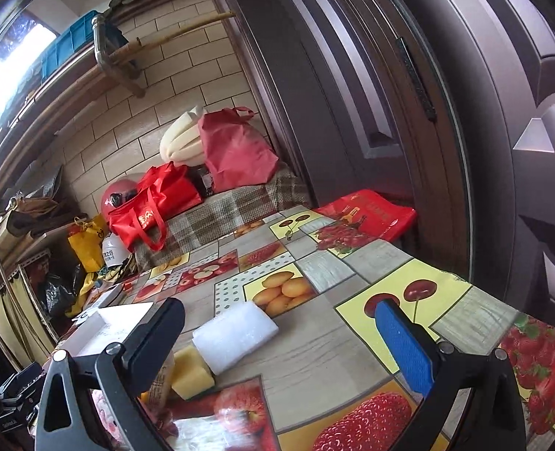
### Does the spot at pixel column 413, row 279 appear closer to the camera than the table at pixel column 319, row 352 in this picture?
no

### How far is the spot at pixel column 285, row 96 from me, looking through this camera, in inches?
The depth is 29.7 inches.

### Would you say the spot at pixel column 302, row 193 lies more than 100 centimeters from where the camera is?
no

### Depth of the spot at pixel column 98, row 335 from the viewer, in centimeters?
Approximately 35.9 centimeters.

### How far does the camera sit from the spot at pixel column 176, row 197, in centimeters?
About 79.8 centimeters from the camera.

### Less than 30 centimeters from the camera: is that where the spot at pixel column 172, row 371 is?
yes

